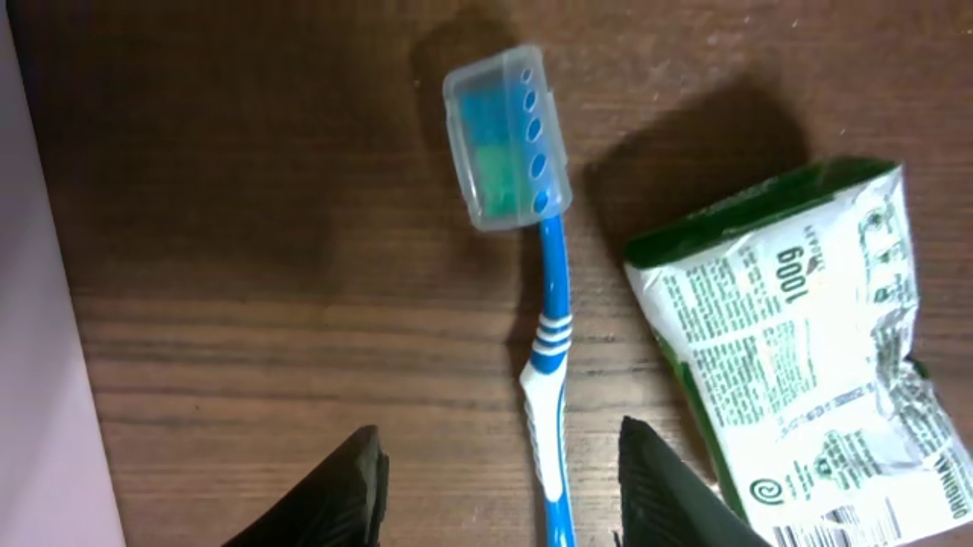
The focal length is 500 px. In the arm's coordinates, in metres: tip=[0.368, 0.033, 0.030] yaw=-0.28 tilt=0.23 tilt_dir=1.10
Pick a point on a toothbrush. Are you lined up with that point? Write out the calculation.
Toothbrush: at (557, 289)
Where the gripper would land: (475, 369)
Error right in the picture ≈ 0.020 m
Error up in the picture ≈ 0.024 m
Picture right, in the arm's axes = (cos(yaw), sin(yaw)) = (cos(-0.28), sin(-0.28)) = (0.961, -0.276)
Picture up, in the arm's axes = (-sin(yaw), cos(yaw)) = (0.276, 0.961)
Move = error right × picture right + error up × picture up = 0.020 × (0.961, -0.276) + 0.024 × (0.276, 0.961) = (0.026, 0.018) m
Target = tip + move = (0.368, 0.033) + (0.026, 0.018) = (0.394, 0.051) m
Distance to move = √(0.026² + 0.018²) = 0.032 m
Lined up (within 0.02 m)? 0.032 ≥ 0.02, so no
